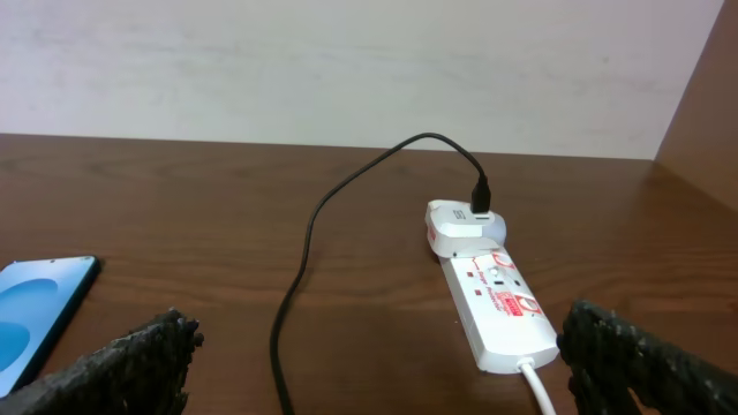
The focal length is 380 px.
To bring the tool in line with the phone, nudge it left.
